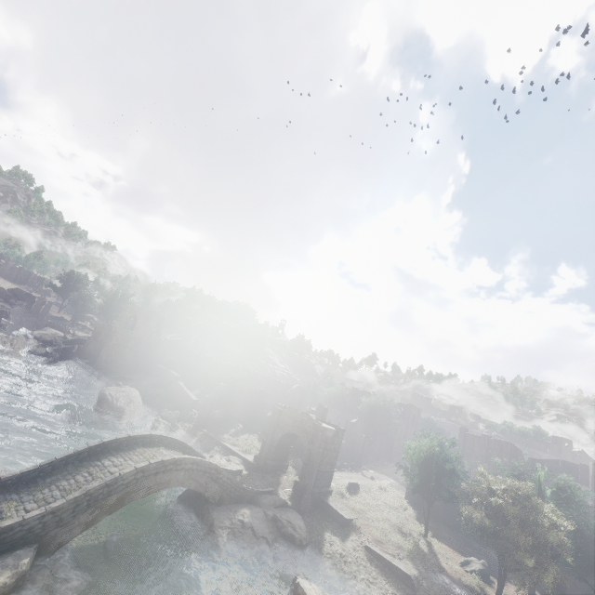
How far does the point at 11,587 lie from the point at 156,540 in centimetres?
867

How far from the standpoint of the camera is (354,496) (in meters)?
30.0

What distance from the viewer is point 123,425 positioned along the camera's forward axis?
33.5 m

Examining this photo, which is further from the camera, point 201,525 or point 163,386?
point 163,386

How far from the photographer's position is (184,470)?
17.6 m

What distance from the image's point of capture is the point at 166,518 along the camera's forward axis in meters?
19.8

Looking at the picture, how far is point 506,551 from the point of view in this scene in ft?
65.5

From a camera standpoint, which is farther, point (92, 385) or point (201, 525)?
point (92, 385)

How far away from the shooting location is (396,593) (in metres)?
18.9

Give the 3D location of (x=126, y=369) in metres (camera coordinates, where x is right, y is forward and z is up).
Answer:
(-27.51, 47.97, -11.62)

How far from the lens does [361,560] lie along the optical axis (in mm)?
20984

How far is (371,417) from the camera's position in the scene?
215 ft

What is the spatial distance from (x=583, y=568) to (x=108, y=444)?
35.9 m

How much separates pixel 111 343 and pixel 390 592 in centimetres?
4962

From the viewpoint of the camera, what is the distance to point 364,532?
2398 centimetres

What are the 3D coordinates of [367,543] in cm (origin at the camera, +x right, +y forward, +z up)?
(536, 2273, -1879)

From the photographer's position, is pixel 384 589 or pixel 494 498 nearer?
pixel 384 589

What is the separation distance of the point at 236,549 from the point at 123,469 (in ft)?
28.6

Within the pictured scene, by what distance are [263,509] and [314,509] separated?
5.92 metres

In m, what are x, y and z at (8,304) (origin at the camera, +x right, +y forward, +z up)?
(-67.98, 70.06, -1.64)

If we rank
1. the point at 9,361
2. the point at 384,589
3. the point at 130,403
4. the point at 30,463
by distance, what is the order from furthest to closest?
the point at 9,361, the point at 130,403, the point at 30,463, the point at 384,589

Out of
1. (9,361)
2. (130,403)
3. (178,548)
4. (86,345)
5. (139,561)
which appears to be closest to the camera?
(139,561)

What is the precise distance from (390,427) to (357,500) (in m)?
36.5
